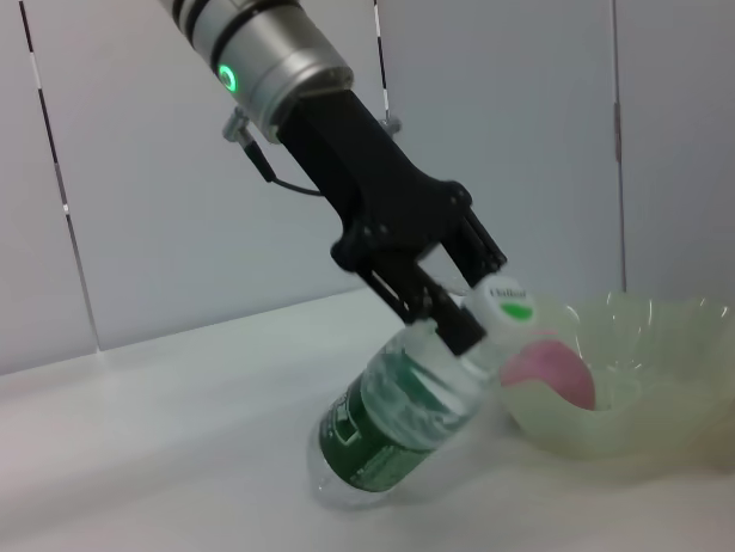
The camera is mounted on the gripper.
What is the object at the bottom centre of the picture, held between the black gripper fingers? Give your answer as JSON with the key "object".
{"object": "plastic bottle"}
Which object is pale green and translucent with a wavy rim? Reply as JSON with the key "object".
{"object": "bowl"}
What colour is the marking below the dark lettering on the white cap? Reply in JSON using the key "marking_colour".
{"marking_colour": "green"}
Depth reading at point column 1, row 453? Reply in plain English.
It's about 58.1 cm away.
